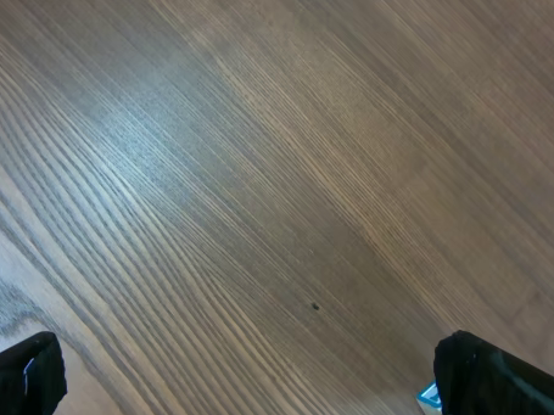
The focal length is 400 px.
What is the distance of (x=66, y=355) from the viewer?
0.275 metres

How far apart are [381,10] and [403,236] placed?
0.752 feet

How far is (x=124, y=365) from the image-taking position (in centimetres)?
28.4

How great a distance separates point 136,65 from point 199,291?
0.196m

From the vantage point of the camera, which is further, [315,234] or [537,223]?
[537,223]

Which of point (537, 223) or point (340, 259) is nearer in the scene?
point (340, 259)

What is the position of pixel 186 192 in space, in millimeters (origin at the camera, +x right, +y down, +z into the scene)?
(-74, -12, 319)

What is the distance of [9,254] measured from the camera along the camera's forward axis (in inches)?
10.92

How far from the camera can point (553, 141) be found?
429 mm

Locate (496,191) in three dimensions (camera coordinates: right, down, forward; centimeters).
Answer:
(21.5, -1.5, 39.8)

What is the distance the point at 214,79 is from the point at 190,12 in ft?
0.220

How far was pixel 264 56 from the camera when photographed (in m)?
0.361

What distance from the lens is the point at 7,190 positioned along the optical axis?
28.5 cm

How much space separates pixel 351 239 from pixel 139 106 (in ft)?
0.695

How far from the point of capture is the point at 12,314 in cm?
27.1

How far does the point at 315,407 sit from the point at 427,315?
0.416 feet

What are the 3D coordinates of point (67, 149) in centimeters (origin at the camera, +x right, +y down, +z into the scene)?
(-16.5, -4.6, 30.2)

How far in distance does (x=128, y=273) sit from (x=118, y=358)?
0.063 meters

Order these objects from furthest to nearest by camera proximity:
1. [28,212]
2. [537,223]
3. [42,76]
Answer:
[537,223] → [42,76] → [28,212]

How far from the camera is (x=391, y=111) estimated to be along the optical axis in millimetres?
385

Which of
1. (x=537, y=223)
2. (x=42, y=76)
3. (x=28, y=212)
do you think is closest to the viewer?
(x=28, y=212)

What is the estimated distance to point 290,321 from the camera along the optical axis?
321 millimetres

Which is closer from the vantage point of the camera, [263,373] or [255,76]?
[263,373]
